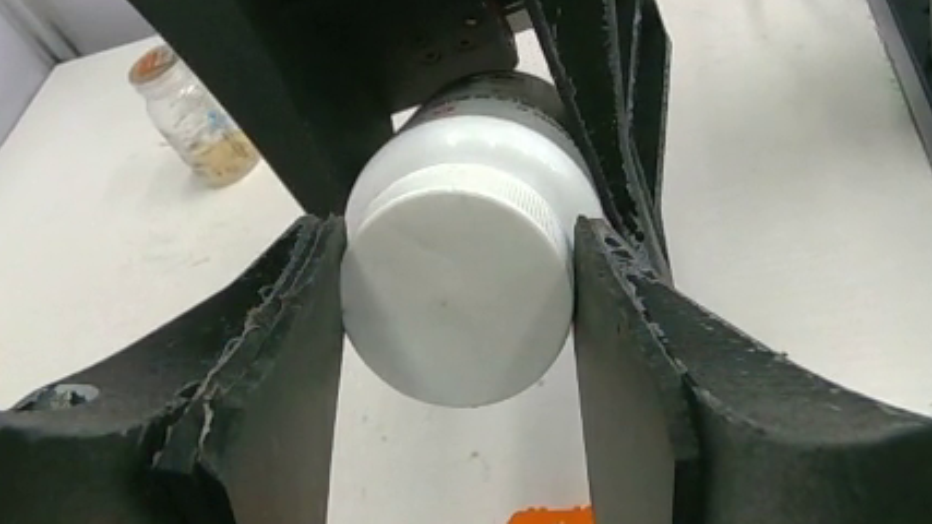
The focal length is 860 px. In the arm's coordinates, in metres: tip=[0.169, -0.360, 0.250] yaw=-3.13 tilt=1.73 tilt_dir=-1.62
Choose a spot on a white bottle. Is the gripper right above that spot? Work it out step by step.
White bottle: at (463, 215)
Spot straight below the gripper: (462, 241)
Error right in the picture ≈ 0.006 m
Error up in the picture ≈ -0.007 m (as if seen from straight overhead; perspective puts the point's pixel above the landing spot)
Picture right, in the arm's axes = (cos(yaw), sin(yaw)) = (cos(-3.13), sin(-3.13)) = (-1.000, -0.012)
Picture up, in the arm's axes = (-sin(yaw), cos(yaw)) = (0.012, -1.000)
Move = error right × picture right + error up × picture up = 0.006 × (-1.000, -0.012) + (-0.007) × (0.012, -1.000) = (-0.006, 0.007) m
Goal = tip + move = (0.169, -0.360) + (-0.006, 0.007) = (0.163, -0.353) m
Length of the move = √((-0.006)² + 0.007²) = 0.009 m
Lined up (within 0.02 m)? 0.009 < 0.02, so yes
